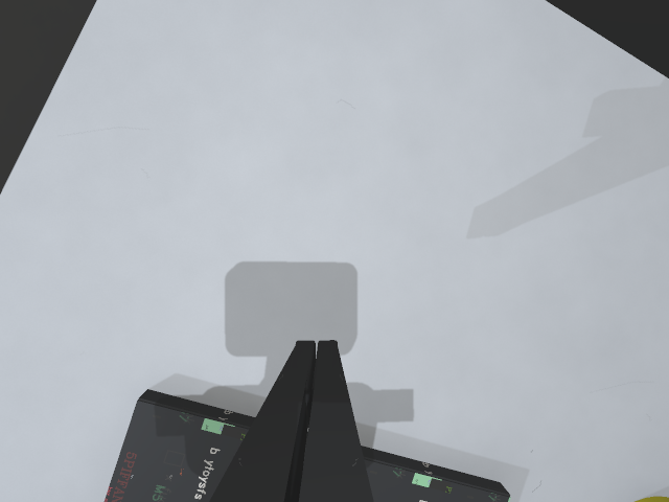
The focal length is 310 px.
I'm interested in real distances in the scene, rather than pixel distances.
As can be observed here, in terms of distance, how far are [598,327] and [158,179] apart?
29.1 cm

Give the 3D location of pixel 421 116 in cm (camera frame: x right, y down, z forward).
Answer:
(5.3, -8.2, 19.0)

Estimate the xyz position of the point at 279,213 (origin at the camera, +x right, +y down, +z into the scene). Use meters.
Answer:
(-0.032, -0.022, 0.184)

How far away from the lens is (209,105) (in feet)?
0.583

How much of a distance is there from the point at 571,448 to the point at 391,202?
0.670 feet

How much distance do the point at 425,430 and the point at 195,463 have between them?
0.451 feet

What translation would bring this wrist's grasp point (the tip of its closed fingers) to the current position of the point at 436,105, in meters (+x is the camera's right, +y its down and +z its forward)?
(0.069, -0.133, 0.061)

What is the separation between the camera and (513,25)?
0.193m

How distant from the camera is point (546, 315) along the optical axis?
8.00 inches

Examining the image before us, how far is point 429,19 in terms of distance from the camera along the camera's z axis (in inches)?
7.40

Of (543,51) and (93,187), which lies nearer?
(93,187)

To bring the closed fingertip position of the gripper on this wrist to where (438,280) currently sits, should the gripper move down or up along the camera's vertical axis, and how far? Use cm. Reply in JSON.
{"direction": "up", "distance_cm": 2.5}

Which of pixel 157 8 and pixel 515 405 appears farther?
pixel 515 405

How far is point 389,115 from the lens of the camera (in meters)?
0.188

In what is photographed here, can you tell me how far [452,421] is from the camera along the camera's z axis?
200mm

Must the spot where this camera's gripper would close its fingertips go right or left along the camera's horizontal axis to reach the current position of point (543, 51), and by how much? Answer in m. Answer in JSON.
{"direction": "right", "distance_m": 0.138}

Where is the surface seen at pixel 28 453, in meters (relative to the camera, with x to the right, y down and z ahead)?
(-0.172, 0.114, 0.176)

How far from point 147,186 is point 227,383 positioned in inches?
4.82

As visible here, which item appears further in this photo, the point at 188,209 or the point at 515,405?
the point at 515,405

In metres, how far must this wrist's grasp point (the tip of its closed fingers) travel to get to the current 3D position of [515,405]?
0.157

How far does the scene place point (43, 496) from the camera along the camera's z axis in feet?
0.582

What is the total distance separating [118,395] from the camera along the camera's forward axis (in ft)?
0.588

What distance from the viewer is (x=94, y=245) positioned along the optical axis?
0.573 ft

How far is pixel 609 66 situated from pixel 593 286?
0.142m

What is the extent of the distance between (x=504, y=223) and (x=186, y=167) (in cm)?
19.5
